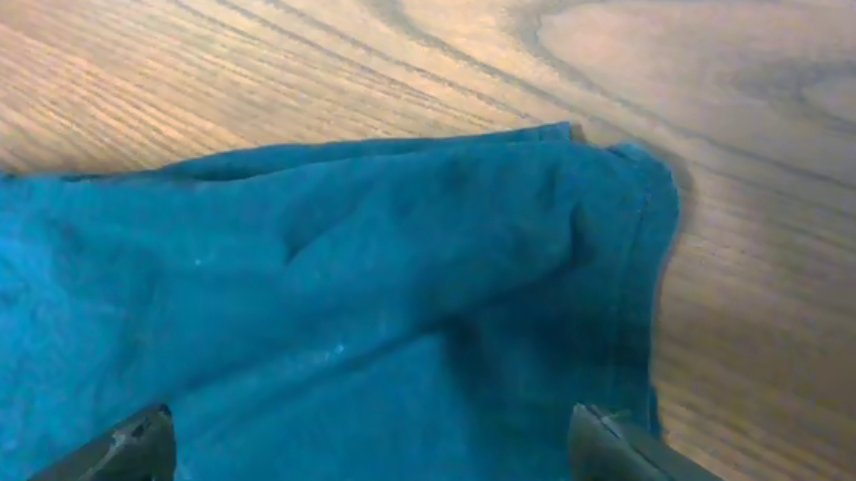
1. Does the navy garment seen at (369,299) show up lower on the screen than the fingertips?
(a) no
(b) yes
(a) no
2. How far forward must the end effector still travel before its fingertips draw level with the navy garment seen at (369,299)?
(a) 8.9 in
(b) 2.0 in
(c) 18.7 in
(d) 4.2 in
(d) 4.2 in
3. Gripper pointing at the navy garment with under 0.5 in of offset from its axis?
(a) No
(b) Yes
(a) No
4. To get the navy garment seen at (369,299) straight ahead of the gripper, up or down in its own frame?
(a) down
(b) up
(a) down
